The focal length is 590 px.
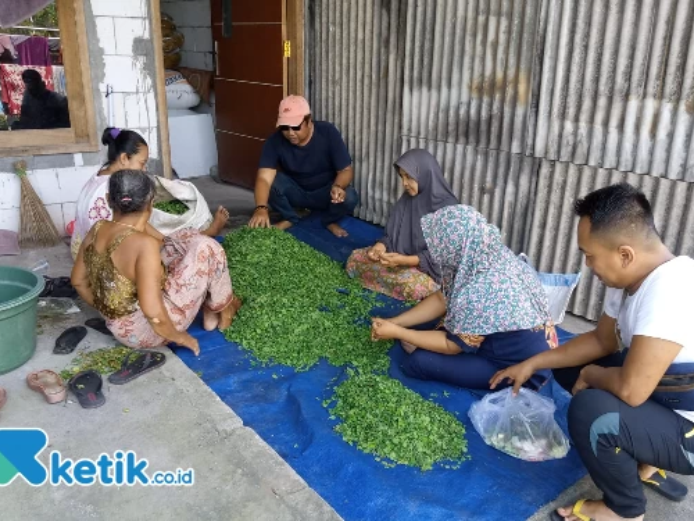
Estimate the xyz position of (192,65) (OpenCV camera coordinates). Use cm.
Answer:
(-221, -278, 853)

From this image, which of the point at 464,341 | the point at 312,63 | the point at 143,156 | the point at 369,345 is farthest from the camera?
the point at 312,63

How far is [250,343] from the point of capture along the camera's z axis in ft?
10.9

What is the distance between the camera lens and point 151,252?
2.88m

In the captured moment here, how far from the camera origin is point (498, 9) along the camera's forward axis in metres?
4.28

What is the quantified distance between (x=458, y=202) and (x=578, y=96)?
1.10 m

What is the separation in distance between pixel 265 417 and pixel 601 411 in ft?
4.91

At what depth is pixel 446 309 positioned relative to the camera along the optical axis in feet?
10.1

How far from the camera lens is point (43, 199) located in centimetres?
513

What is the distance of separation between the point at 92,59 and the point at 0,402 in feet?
11.1

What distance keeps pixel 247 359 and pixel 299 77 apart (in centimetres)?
405

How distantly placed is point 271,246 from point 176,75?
4707mm

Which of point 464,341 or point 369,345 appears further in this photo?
point 369,345

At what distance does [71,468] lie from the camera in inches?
92.4

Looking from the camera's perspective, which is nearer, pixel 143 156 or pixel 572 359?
pixel 572 359

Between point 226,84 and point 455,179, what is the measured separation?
3795mm

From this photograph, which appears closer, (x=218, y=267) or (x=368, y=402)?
(x=368, y=402)

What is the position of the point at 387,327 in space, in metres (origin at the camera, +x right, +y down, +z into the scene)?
(0.20, 0.33, 2.88)

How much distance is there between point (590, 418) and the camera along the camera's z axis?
201 cm

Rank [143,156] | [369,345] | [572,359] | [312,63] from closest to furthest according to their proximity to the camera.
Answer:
[572,359] → [369,345] → [143,156] → [312,63]

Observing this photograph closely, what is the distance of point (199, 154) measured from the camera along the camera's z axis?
8.17 m

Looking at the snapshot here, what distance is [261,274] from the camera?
407 cm

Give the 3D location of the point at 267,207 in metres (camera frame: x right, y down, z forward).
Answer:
(-0.73, -0.48, 5.45)
